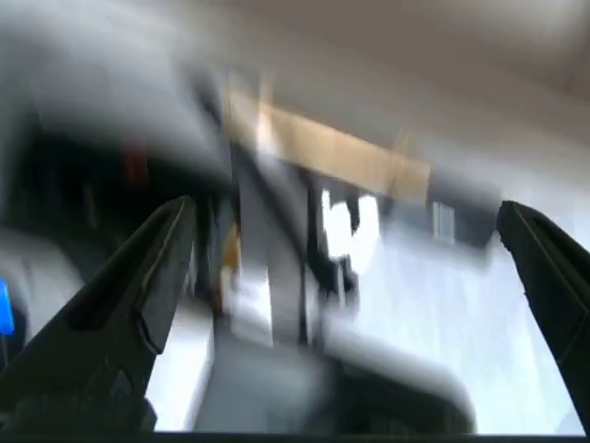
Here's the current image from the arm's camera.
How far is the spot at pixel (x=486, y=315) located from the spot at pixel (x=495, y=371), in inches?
5.5 inches
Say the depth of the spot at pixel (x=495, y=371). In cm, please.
88.5 centimeters
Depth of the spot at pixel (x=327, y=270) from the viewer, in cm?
58.2 centimeters
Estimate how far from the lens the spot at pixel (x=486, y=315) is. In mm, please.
860 millimeters
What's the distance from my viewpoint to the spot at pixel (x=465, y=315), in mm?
864 millimeters
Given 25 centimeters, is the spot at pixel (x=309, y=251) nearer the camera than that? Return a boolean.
false
